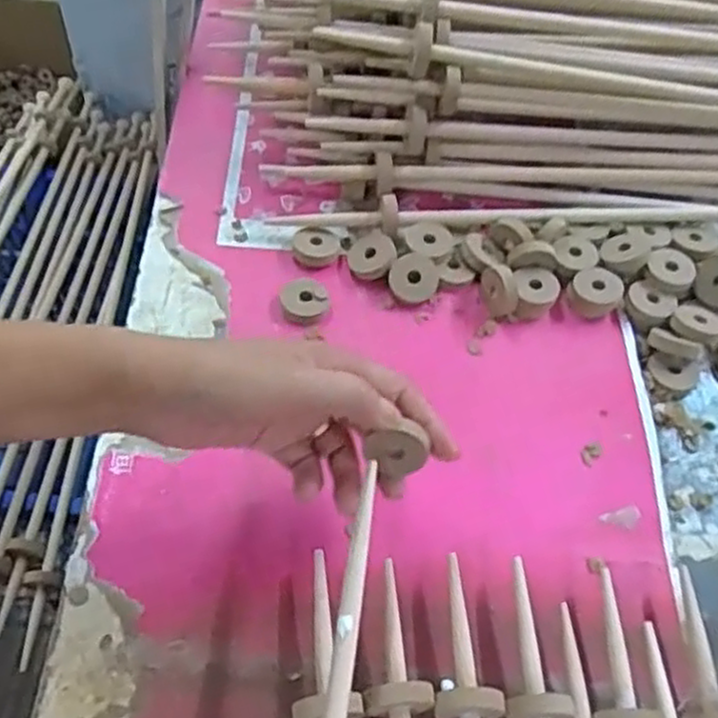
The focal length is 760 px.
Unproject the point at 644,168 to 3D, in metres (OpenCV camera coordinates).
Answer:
(0.220, -0.147, 0.602)

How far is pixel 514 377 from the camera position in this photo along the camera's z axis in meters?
0.52

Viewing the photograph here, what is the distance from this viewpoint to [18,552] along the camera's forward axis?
663 millimetres

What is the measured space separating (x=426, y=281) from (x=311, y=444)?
0.17m

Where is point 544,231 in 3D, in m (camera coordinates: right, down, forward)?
(0.135, -0.092, 0.564)

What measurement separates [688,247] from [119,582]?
1.518ft

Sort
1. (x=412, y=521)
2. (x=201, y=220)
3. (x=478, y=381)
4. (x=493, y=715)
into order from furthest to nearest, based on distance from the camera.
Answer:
(x=201, y=220) > (x=478, y=381) > (x=412, y=521) > (x=493, y=715)

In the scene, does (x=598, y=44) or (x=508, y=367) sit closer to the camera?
(x=508, y=367)

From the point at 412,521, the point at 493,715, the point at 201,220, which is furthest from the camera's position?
the point at 201,220

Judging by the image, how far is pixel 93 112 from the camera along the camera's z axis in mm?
1022

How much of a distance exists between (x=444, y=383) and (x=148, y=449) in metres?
0.20

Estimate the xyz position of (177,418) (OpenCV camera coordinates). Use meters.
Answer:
(-0.088, 0.029, 0.369)

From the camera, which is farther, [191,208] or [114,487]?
[191,208]

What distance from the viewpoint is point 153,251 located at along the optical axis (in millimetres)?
559

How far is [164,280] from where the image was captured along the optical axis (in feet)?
1.78

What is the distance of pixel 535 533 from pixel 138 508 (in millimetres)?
238

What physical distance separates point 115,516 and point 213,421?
0.11 metres

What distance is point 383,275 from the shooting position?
0.55 metres

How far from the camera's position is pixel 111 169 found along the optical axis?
961mm

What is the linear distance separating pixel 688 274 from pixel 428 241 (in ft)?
0.62

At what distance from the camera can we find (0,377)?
340 mm

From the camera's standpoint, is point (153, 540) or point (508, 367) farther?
point (508, 367)

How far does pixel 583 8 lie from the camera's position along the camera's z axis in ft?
1.92
